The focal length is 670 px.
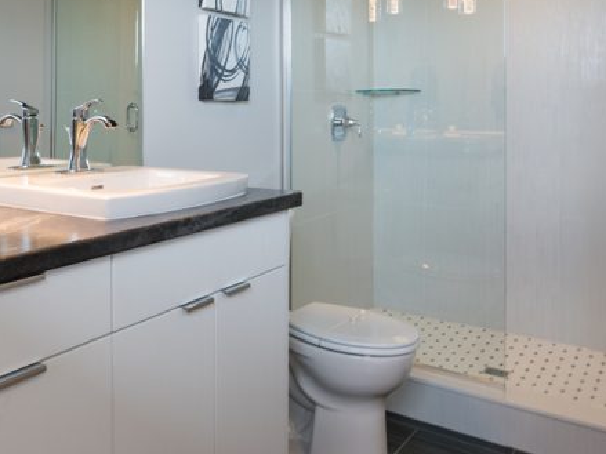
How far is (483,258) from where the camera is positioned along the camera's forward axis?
3.25 meters

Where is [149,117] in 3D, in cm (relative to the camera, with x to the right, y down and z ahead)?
(-51, -36, 214)

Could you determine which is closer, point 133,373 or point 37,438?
point 37,438

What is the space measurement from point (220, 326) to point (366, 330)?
84 centimetres

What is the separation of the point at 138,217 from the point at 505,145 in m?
2.49

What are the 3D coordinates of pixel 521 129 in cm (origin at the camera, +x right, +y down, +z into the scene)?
(102, -50, 354)

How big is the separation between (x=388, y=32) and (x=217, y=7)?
1209 millimetres

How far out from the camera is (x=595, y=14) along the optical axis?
335cm

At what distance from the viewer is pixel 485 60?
127 inches

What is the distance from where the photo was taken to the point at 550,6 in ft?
11.2

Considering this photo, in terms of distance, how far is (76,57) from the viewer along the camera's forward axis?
188cm

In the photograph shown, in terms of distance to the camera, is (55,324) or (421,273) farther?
(421,273)

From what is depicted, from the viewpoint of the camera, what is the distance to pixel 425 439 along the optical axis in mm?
2734

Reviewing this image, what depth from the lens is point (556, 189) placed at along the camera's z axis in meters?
3.52

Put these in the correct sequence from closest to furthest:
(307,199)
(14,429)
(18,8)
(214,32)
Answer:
1. (14,429)
2. (18,8)
3. (214,32)
4. (307,199)

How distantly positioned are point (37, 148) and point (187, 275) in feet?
2.15

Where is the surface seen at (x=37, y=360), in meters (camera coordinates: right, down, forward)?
(-0.46, 0.24, 1.13)

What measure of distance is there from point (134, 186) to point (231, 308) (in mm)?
477

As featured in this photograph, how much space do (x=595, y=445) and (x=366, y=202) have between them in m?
1.38

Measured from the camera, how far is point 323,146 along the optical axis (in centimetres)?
316

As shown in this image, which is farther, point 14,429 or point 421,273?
point 421,273

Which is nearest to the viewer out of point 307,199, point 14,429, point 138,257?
point 14,429

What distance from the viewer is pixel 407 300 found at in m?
3.49
